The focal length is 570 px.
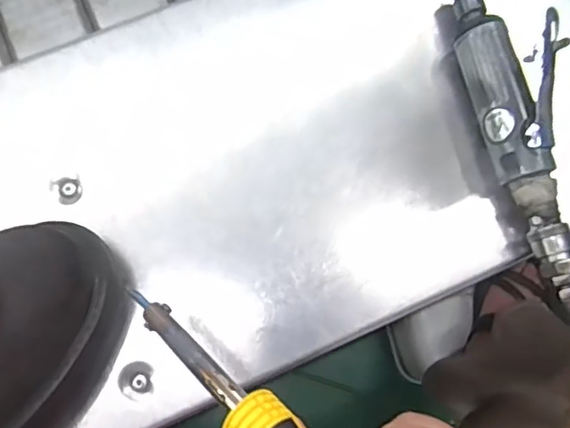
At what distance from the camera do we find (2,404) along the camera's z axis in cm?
27.0

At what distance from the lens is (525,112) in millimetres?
336

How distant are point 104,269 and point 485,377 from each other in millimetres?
537

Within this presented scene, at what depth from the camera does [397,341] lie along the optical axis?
972 mm

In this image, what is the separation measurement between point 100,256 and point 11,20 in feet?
0.748

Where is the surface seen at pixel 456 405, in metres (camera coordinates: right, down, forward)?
(0.211, 0.236, 0.705)

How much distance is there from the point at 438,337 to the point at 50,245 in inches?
27.10

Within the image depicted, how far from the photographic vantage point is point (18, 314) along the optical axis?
10.52 inches

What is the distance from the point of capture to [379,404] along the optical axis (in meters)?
1.053

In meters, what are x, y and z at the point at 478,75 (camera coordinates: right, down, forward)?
(0.118, -0.085, 0.352)

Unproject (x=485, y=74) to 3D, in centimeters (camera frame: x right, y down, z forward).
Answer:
(12.2, -8.5, 34.9)

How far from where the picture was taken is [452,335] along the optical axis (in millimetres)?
847

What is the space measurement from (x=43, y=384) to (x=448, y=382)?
574 millimetres

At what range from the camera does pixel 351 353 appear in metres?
1.061

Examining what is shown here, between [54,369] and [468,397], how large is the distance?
55.3 centimetres

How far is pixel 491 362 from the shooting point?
0.690m

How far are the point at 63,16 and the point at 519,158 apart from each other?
1.111ft

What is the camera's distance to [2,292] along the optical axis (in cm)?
26.9
